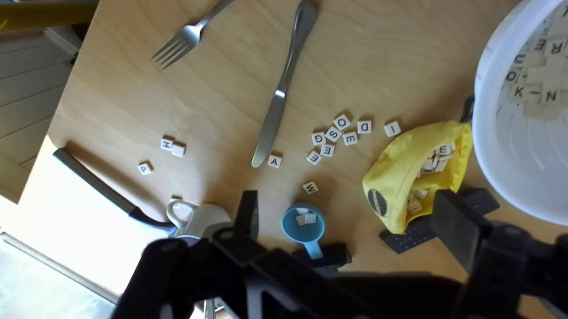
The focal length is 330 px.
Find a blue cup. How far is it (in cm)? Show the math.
Pixel: (304, 234)
Opposite edges: (297, 242), (321, 215)
Apparent size = √((321 − 297)² + (242 − 215)²) = 36 px
True size ≈ 5.9 cm
Distance = focal length × true size / apparent size = 330 × 5.9 / 36 = 54.1 cm
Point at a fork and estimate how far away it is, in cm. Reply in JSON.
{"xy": [184, 41], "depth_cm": 44.3}
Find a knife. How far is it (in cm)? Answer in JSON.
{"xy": [306, 12], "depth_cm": 40.0}
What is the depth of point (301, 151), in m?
0.500
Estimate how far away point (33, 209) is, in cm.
65.8
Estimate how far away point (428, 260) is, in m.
0.564
